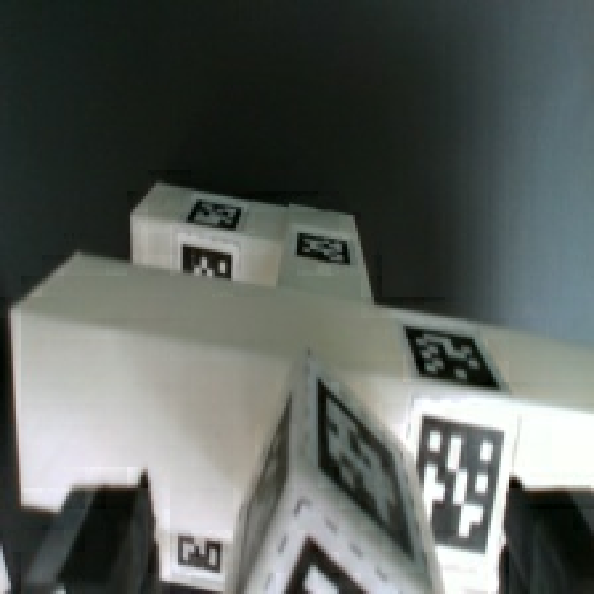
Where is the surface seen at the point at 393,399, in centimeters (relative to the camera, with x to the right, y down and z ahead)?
(2.2, 1.4, 9.7)

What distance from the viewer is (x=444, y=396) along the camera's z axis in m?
0.098

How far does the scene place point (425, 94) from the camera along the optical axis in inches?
7.17

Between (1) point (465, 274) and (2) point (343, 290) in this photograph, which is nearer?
(2) point (343, 290)

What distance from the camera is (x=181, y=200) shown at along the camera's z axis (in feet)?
0.590

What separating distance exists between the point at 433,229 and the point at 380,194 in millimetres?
26

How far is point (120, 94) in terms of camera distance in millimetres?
185

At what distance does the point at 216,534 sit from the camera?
104mm

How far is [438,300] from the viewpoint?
198 mm

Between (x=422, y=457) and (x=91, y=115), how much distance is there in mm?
164

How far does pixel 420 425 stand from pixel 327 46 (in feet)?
0.371

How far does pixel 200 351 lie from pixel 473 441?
2.56 inches

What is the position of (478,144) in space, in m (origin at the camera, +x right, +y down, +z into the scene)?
(0.078, -0.037, 0.185)

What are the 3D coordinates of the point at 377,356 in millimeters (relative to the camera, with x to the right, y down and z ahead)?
(19, 9, 103)

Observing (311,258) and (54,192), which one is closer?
(311,258)

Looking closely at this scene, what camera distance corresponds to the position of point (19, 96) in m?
0.186

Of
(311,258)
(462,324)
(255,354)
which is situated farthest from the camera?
(311,258)

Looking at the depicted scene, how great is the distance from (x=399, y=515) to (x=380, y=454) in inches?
0.40

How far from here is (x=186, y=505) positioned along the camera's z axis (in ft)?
0.338

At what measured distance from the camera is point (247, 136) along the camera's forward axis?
0.187 metres

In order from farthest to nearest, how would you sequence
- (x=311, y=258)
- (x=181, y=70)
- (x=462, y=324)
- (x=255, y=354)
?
(x=181, y=70) → (x=311, y=258) → (x=462, y=324) → (x=255, y=354)

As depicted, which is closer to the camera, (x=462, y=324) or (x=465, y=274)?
(x=462, y=324)

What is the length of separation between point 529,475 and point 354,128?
0.112 m
